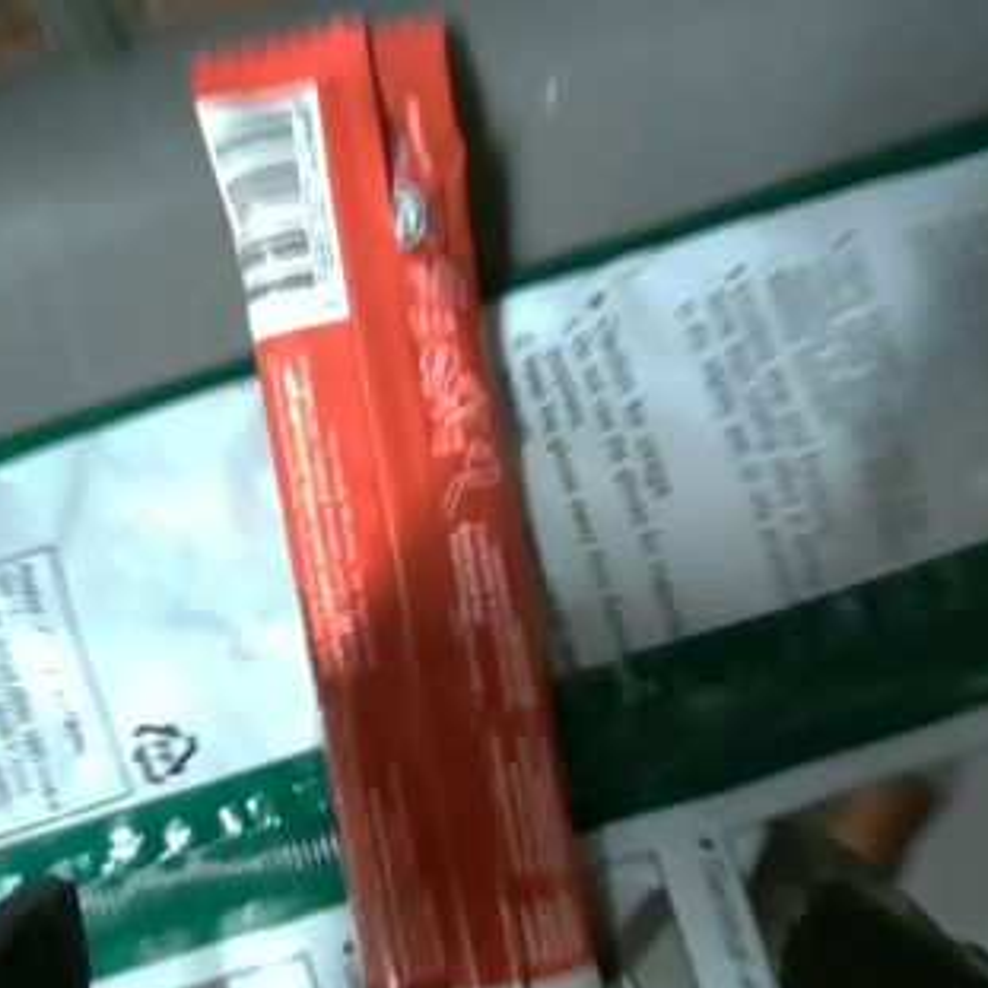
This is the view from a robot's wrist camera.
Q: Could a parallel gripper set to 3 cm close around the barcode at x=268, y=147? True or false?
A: true
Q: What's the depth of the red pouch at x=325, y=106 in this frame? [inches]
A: 5.1 in
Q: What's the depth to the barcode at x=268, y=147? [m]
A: 0.129 m
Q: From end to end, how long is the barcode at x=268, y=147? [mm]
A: 30 mm
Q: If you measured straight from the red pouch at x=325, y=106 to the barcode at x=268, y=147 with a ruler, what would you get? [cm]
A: 0.9 cm
